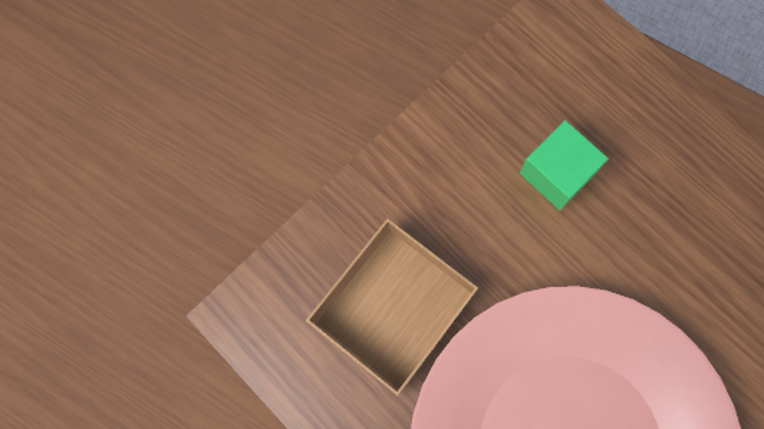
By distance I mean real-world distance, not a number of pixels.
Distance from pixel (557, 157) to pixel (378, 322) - 17 cm
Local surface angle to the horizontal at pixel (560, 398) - 0 degrees
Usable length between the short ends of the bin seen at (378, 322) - 8 cm
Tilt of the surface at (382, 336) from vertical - 90 degrees
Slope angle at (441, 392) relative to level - 28 degrees
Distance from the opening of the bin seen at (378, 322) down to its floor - 3 cm
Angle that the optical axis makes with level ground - 77 degrees
